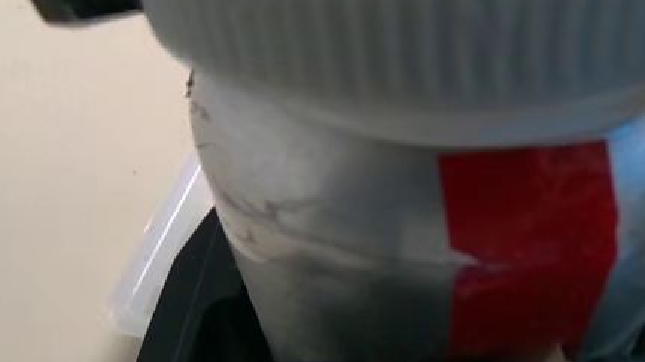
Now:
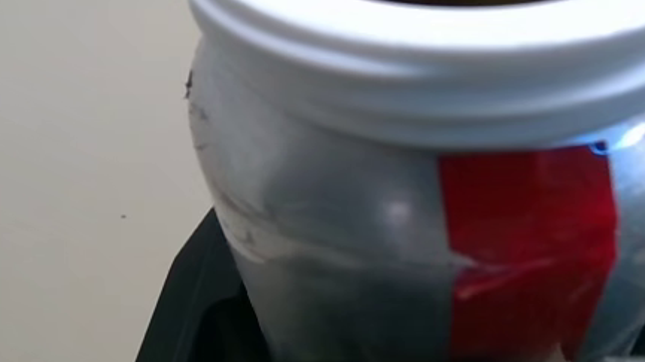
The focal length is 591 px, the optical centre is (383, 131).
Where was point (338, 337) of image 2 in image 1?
on the gripper
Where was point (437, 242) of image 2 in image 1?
moved
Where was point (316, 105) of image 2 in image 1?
moved
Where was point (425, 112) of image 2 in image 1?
moved
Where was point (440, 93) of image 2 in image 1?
moved
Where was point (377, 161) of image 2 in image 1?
moved
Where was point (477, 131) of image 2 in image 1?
moved
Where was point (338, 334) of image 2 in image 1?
on the gripper
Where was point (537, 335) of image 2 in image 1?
on the gripper
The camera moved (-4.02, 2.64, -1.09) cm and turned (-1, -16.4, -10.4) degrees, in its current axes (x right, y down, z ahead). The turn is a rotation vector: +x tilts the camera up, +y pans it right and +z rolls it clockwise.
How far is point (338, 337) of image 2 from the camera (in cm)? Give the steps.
Same point in image 1: it moves with the camera, so can't triangulate
Depth ≈ 6.6 cm
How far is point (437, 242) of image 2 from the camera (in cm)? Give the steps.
Same point in image 1: it moved, so can't triangulate
Depth ≈ 5.6 cm
